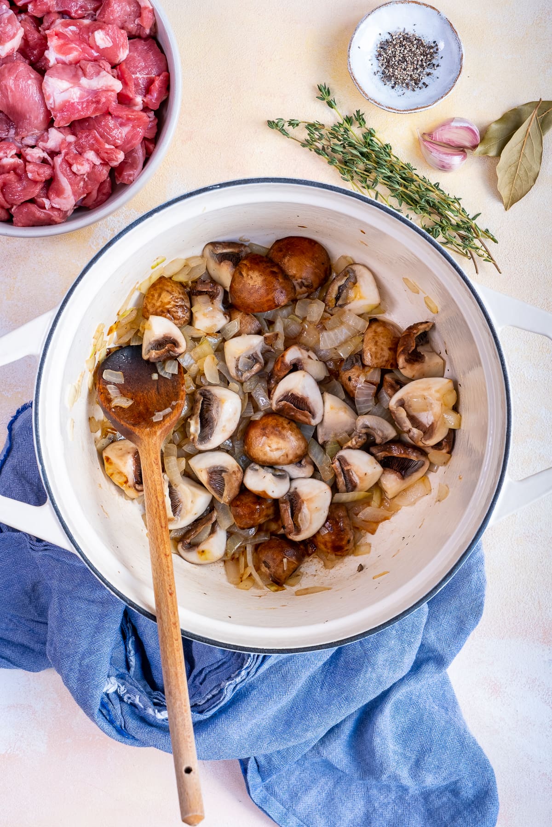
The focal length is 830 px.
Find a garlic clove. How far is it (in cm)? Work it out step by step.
Location: (456, 134)
Edges: (424, 132), (478, 135)
Size in pixels = sqrt((478 - 424)**2 + (135 - 132)**2) = 54 px
Actual size ~ 3.5 cm
Distance from the camera = focal length * actual size / size in pixels = 830 * 3.5 / 54 = 53.8 cm
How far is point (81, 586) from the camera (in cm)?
51.5
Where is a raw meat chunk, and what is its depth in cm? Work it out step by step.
Location: (85, 42)
Edges: (48, 41), (127, 43)
Size in pixels = sqrt((127 - 48)**2 + (43 - 41)**2) = 79 px
Actual size ~ 4.7 cm
Distance from the camera = focal length * actual size / size in pixels = 830 * 4.7 / 79 = 49.4 cm
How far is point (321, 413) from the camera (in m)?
0.49
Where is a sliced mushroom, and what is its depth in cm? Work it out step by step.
Location: (424, 409)
Edges: (411, 440), (439, 377)
Size in pixels = sqrt((439 - 411)**2 + (440 - 377)**2) = 69 px
Actual size ~ 3.9 cm
Distance from the camera = focal length * actual size / size in pixels = 830 * 3.9 / 69 = 46.9 cm
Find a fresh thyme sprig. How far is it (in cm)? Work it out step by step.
Location: (389, 178)
Edges: (278, 118), (498, 267)
Size in pixels = sqrt((498 - 278)**2 + (267 - 118)**2) = 266 px
Actual size ~ 17.2 cm
Distance from the camera = focal length * actual size / size in pixels = 830 * 17.2 / 266 = 53.7 cm
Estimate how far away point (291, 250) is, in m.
0.49
